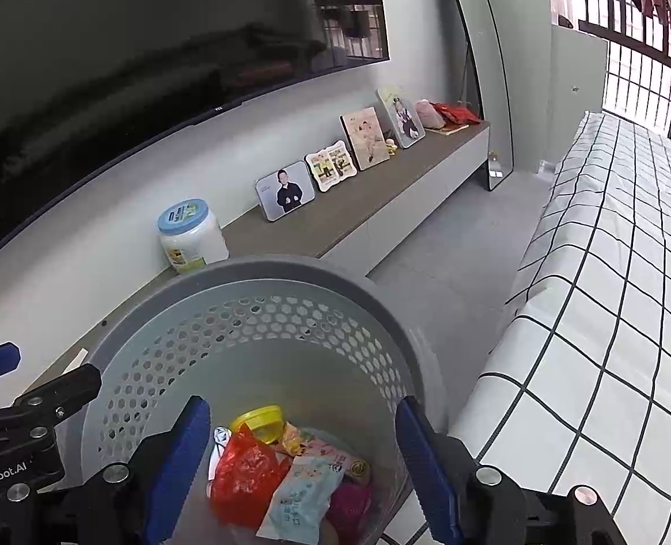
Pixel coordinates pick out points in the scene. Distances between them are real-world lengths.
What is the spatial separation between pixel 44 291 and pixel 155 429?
1.911 ft

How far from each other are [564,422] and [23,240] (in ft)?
2.848

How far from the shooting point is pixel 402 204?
3.528ft

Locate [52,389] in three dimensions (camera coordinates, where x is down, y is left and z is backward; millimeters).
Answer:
(47, 123, -111)

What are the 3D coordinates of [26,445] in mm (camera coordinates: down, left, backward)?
(55, 103, -74)

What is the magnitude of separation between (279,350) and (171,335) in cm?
10.5

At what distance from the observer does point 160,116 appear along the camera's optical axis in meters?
0.616

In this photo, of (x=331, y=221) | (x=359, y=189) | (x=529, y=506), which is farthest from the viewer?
(x=359, y=189)

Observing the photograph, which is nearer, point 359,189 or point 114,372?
point 114,372

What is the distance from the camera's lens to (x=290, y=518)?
27.4cm

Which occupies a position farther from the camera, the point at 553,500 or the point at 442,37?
the point at 442,37

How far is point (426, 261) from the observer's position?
4.427ft

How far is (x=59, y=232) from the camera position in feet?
1.941

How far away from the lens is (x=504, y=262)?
1329 mm

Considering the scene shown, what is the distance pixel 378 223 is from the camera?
3.266 feet

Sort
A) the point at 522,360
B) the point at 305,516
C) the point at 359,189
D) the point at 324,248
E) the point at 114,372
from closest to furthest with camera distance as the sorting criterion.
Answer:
the point at 522,360 → the point at 114,372 → the point at 305,516 → the point at 324,248 → the point at 359,189

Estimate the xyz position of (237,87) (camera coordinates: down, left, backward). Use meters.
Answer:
(-0.442, 0.214, -0.727)

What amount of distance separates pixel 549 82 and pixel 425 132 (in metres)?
1.030

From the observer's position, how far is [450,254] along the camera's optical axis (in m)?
1.376

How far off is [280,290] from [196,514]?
27.0cm

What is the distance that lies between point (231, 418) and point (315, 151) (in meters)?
0.952

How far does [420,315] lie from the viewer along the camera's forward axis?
1144mm

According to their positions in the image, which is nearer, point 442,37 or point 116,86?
point 116,86
